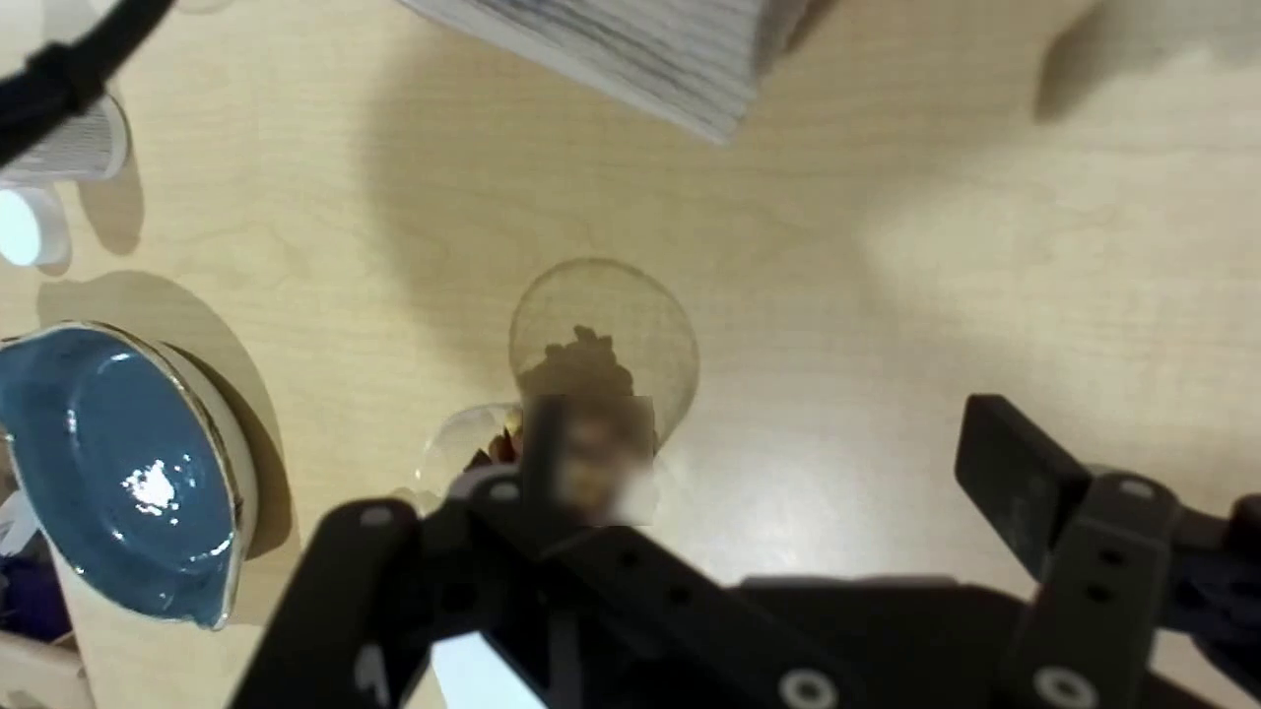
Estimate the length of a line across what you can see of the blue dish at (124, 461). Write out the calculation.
Physical size ≈ 18.2 cm
Edges: (69, 324), (202, 625)
Size in pixels = √((202 − 69)² + (625 − 324)²) = 329 px
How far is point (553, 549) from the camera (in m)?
0.095
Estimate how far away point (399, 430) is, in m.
0.375
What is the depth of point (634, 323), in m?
0.314
